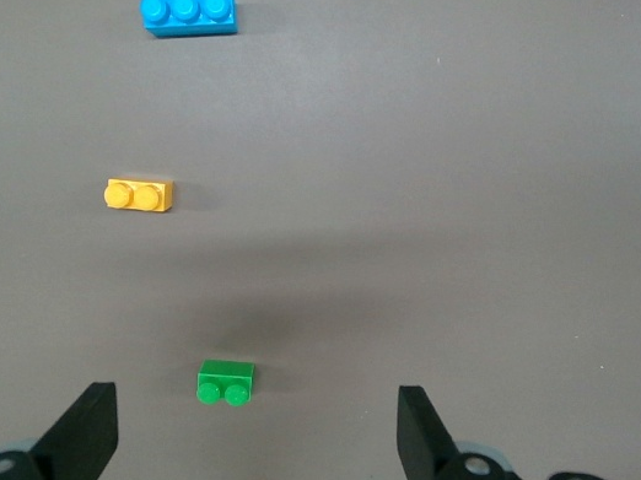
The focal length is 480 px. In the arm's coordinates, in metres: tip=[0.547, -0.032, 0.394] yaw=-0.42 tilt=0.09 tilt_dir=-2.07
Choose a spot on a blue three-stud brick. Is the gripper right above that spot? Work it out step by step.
Blue three-stud brick: at (189, 12)
Spot straight below the gripper: (283, 208)
Gap right in the image ~ -0.091 m
Gap up in the image ~ 0.209 m
Image right, in the arm's axes = (cos(yaw), sin(yaw)) = (cos(-0.42), sin(-0.42)) = (0.913, -0.408)
Image up, in the arm's axes = (-sin(yaw), cos(yaw)) = (0.408, 0.913)
Move = gap right * image right + gap up * image up = -0.091 * (0.913, -0.408) + 0.209 * (0.408, 0.913) = (0.002, 0.228) m
New position = tip + move = (0.547, -0.032) + (0.002, 0.228) = (0.549, 0.196) m
Length of the move = sqrt(0.002**2 + 0.228**2) = 0.228 m
Lined up (within 0.02 m)? 0.228 >= 0.02, so no
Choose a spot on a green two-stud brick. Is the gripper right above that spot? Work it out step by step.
Green two-stud brick: at (226, 382)
Spot straight below the gripper: (283, 208)
Gap right in the image ~ -0.071 m
Gap up in the image ~ -0.200 m
Image right, in the arm's axes = (cos(yaw), sin(yaw)) = (cos(-0.42), sin(-0.42)) = (0.913, -0.408)
Image up, in the arm's axes = (-sin(yaw), cos(yaw)) = (0.408, 0.913)
Move = gap right * image right + gap up * image up = -0.071 * (0.913, -0.408) + (-0.200) * (0.408, 0.913) = (-0.146, -0.154) m
New position = tip + move = (0.547, -0.032) + (-0.146, -0.154) = (0.401, -0.186) m
Length of the move = sqrt((-0.146)**2 + (-0.154)**2) = 0.212 m
Lined up (within 0.02 m)? 0.212 >= 0.02, so no
